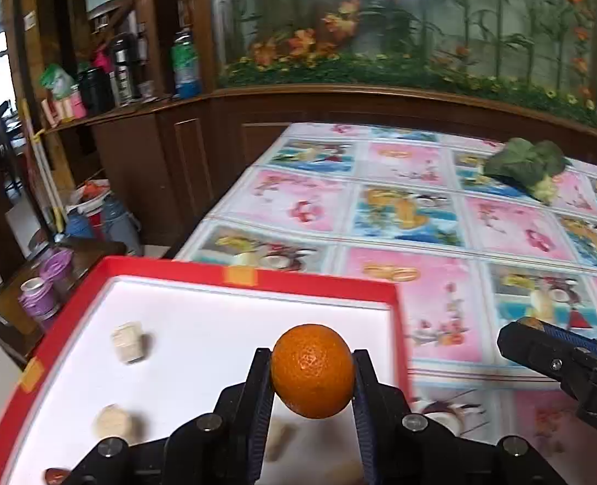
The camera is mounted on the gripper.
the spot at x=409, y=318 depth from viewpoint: 0.258 m
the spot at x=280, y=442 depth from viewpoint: 0.173 m
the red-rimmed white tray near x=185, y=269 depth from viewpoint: 0.272 m
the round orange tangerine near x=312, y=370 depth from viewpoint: 0.096 m
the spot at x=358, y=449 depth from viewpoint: 0.168 m
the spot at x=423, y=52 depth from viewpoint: 1.124 m
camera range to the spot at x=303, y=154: 0.539 m
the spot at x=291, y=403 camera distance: 0.098 m
